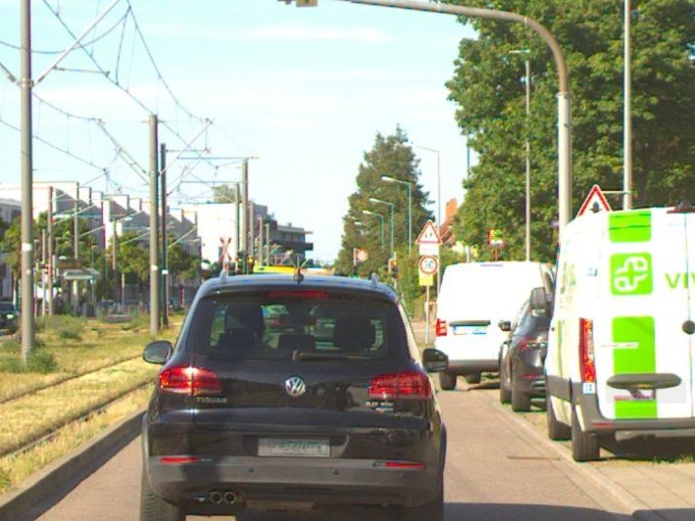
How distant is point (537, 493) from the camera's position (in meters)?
26.2

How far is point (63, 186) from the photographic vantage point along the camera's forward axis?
2422 inches

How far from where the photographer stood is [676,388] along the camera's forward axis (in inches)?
1165

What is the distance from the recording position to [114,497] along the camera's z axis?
24.2 m

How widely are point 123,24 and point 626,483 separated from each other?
35.3 meters

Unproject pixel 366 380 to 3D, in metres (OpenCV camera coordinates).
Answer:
(0.11, 0.69, 19.36)

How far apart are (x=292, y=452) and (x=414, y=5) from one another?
27.7m

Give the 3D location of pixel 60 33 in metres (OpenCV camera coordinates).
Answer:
(-5.26, -4.12, 61.49)

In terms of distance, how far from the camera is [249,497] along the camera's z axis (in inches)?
772

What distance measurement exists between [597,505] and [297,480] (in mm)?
5897

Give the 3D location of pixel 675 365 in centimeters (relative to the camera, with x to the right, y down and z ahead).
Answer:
(289, 92, 2952)

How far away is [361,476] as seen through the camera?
19.3 m

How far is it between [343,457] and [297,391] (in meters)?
0.50

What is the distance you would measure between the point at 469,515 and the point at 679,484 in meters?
3.51

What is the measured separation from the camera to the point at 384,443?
19312mm

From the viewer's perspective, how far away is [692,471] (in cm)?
2790

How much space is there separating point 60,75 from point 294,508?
139 ft

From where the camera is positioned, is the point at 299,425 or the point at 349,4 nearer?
the point at 299,425

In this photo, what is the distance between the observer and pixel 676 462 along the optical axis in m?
29.2
